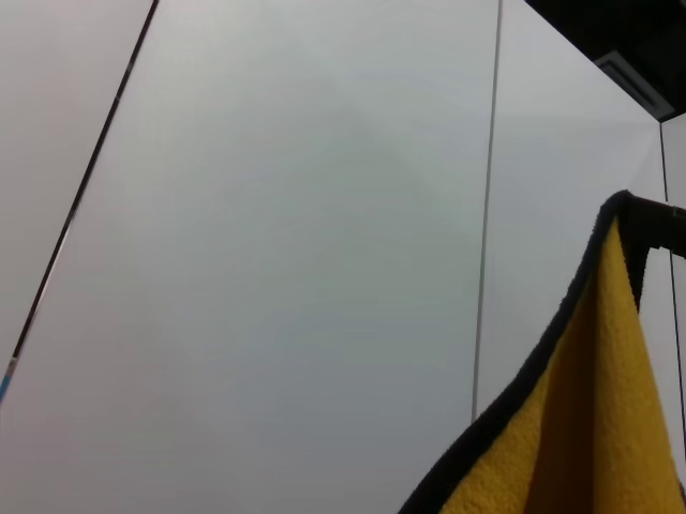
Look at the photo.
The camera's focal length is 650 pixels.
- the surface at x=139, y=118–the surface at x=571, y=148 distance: 0.604m
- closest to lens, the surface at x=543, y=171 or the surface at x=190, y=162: the surface at x=190, y=162
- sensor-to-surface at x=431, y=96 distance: 0.753m
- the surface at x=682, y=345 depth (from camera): 0.908m
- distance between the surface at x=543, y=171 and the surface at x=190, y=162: 0.485m
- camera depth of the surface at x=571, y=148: 0.901m
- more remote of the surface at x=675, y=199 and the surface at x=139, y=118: the surface at x=675, y=199
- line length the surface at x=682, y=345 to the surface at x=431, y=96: 0.502m
